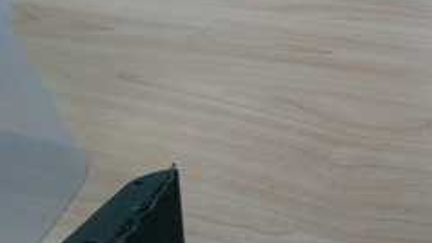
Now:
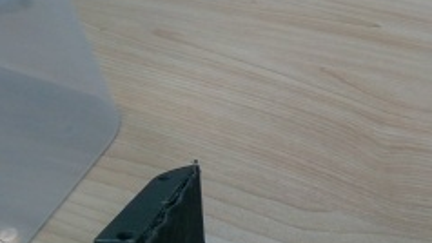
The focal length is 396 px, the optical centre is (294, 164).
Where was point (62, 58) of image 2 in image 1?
[24, 113]
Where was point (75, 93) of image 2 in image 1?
[39, 143]
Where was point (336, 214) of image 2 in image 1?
[299, 235]
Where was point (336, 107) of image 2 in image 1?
[294, 133]
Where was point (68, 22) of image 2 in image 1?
[27, 79]
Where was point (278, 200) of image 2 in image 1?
[243, 227]
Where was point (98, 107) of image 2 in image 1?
[64, 154]
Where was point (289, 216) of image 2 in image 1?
[254, 241]
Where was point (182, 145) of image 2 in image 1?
hidden
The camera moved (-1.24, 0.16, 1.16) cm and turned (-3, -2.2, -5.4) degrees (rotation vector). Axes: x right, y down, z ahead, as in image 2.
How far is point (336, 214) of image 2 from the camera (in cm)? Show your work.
Match in image 1: (299, 235)
Lens distortion: small
Without the rotation = (299, 235) rotated by (3, 2.2, 5.4) degrees = (308, 215)
Parallax in x = 308 - 336 = -28 px
Pixels from centre = 308 - 294 = 14 px
Depth = (focal length * move right - pixels from centre * move ahead) / parallax = (396 * (-1.24) - 14 * 1.16) / (-28) = (-491.04 - 16.24) / (-28) = -507.28 / (-28) = 18.1 cm
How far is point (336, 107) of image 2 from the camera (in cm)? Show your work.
Match in image 1: (294, 133)
Lens distortion: small
Without the rotation = (294, 133) rotated by (3, 2.2, 5.4) degrees = (313, 113)
Parallax in x = 313 - 336 = -23 px
Pixels from centre = 313 - 294 = 19 px
Depth = (focal length * move right - pixels from centre * move ahead) / parallax = (396 * (-1.24) - 19 * 1.16) / (-23) = (-491.04 - 22.04) / (-23) = -513.08 / (-23) = 22.3 cm
